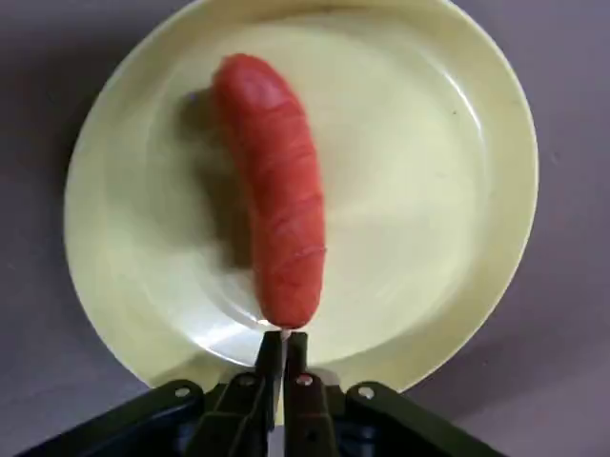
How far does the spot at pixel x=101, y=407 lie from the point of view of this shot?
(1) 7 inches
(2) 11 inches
(1) 7 inches

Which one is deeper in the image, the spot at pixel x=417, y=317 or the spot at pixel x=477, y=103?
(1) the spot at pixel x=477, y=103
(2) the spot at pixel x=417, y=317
(2) the spot at pixel x=417, y=317

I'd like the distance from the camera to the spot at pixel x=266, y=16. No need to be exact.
5 inches

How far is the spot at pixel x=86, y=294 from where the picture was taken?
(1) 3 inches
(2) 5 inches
(2) 5 inches

